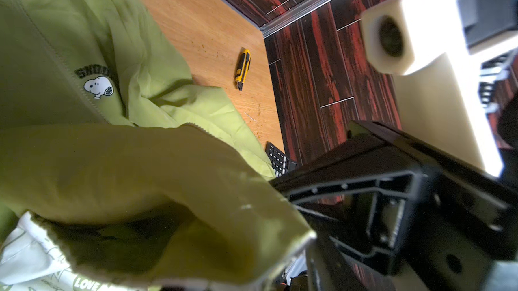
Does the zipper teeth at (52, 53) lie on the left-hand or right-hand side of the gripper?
Should be left.
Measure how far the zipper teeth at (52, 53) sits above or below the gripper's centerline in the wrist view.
Just 5.3 centimetres up.
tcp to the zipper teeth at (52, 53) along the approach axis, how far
Looks like 17.2 centimetres.
